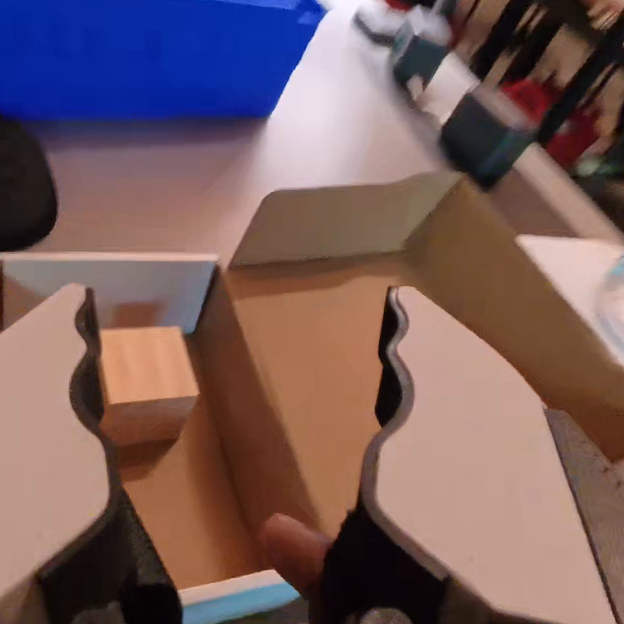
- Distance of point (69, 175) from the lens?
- roughly 359 millimeters
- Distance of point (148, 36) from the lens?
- roughly 378 millimeters
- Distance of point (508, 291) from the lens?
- roughly 273 millimeters
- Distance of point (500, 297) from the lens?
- roughly 276 millimeters
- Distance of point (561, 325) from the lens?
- roughly 252 millimeters
